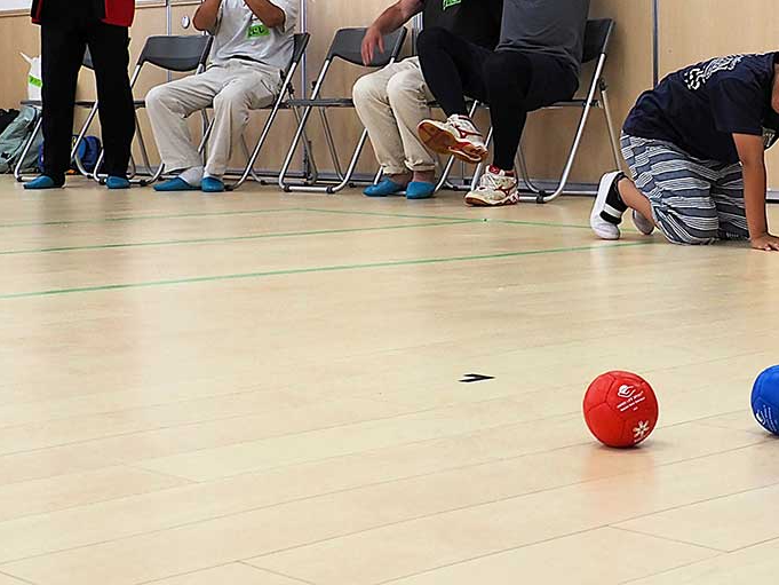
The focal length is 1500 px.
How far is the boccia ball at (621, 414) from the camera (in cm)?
160.1
